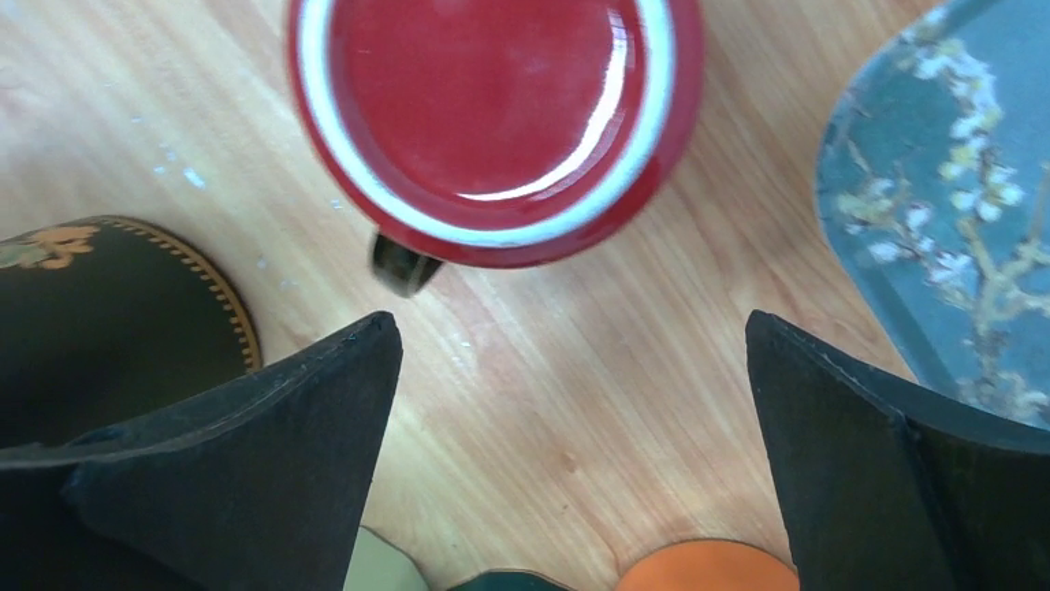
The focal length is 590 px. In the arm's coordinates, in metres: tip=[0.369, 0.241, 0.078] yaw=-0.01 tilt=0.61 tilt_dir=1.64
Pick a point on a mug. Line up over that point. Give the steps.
Mug: pixel (496, 51)
Spot straight below the gripper: (568, 263)
Offset right in the image ≈ -0.006 m
Offset up in the image ≈ 0.065 m
Image right, in the arm's axes = (cos(yaw), sin(yaw)) = (cos(-0.01), sin(-0.01)) = (1.000, -0.010)
Image up, in the arm's axes = (-sin(yaw), cos(yaw)) = (0.010, 1.000)
Move = offset right × image right + offset up × image up = -0.006 × (1.000, -0.010) + 0.065 × (0.010, 1.000) = (-0.005, 0.065) m
Target = tip + move = (0.369, 0.241) + (-0.005, 0.065) = (0.364, 0.306) m
Length of the move = √((-0.005)² + 0.065²) = 0.065 m
Already lined up (within 0.02 m)? 0.065 ≥ 0.02, so no
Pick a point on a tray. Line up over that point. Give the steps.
Tray: pixel (987, 166)
Spot straight below the gripper: (568, 263)
Offset right in the image ≈ 0.132 m
Offset up in the image ≈ 0.035 m
Image right, in the arm's axes = (cos(yaw), sin(yaw)) = (cos(-0.01), sin(-0.01)) = (1.000, -0.010)
Image up, in the arm's axes = (-sin(yaw), cos(yaw)) = (0.010, 1.000)
Move = offset right × image right + offset up × image up = 0.132 × (1.000, -0.010) + 0.035 × (0.010, 1.000) = (0.132, 0.034) m
Target = tip + move = (0.369, 0.241) + (0.132, 0.034) = (0.501, 0.275) m
Length of the move = √(0.132² + 0.034²) = 0.136 m
Already lined up (within 0.02 m)? 0.136 ≥ 0.02, so no
